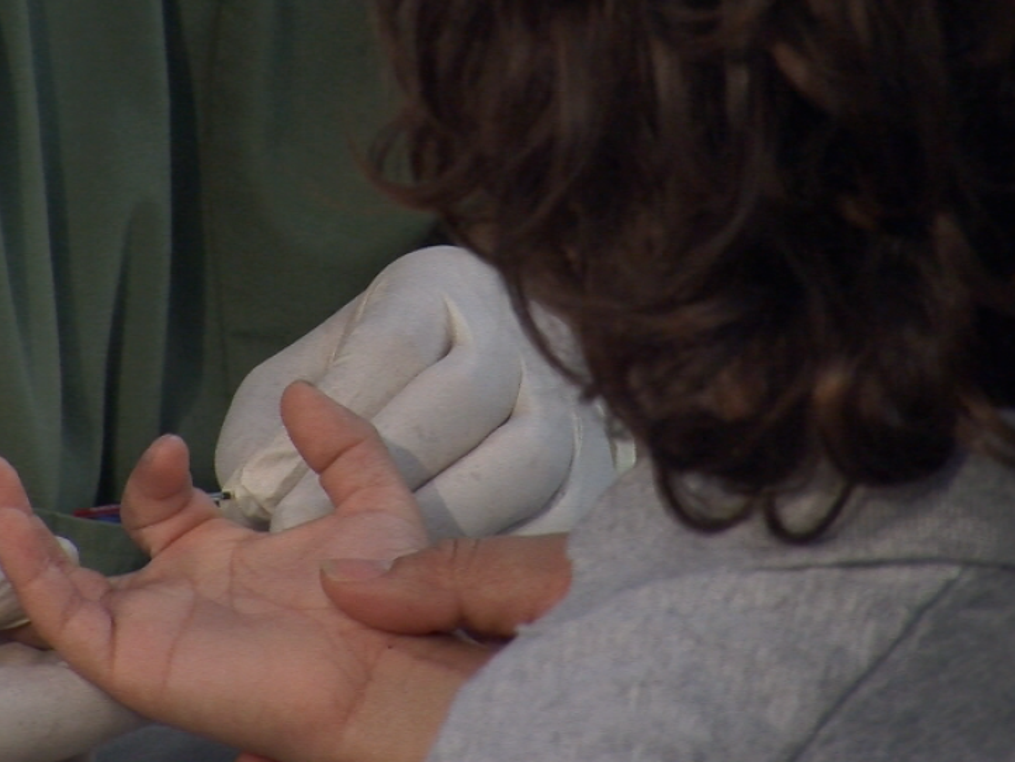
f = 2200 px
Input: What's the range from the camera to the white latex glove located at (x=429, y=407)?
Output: Approximately 61 cm.
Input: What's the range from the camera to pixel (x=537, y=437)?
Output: Approximately 62 cm.
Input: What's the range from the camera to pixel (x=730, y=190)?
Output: Approximately 41 cm.
